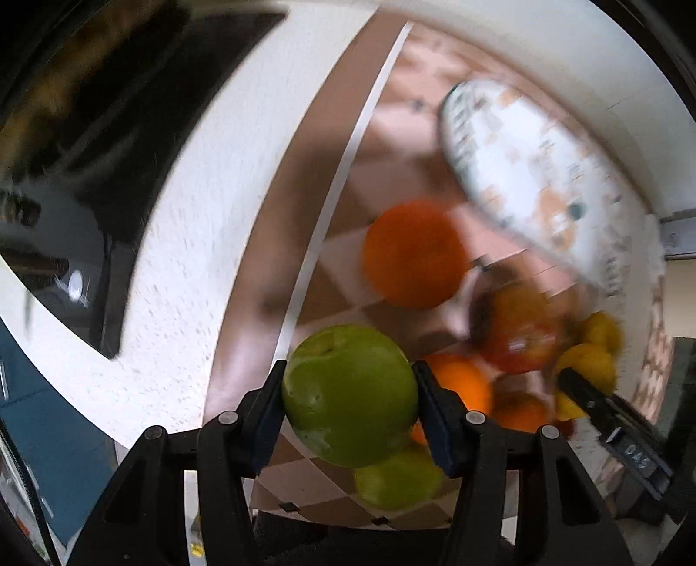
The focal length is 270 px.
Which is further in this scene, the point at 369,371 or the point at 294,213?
the point at 294,213

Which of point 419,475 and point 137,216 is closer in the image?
point 419,475

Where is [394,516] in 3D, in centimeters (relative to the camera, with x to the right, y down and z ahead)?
(4.0, 19.4, 17.4)

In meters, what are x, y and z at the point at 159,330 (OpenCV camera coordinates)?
(-0.139, 0.025, 0.158)

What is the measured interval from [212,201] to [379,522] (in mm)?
295

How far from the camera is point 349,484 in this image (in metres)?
0.170

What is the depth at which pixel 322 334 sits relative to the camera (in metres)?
0.101

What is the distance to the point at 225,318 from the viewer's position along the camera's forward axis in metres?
0.163

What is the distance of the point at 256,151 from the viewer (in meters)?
0.166

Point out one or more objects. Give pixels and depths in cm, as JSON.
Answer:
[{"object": "green apple", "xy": [350, 394], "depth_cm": 8.3}, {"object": "checkered cloth", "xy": [392, 161], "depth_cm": 17.6}]

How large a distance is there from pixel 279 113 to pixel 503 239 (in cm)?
20.3

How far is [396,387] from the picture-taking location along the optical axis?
88mm

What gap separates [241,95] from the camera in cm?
16.4

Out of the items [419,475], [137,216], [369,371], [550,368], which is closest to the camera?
[369,371]

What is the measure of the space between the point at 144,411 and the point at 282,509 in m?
0.139

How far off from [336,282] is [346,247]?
0.024 meters

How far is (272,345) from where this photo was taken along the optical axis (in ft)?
0.546

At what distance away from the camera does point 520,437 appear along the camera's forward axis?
0.065 m
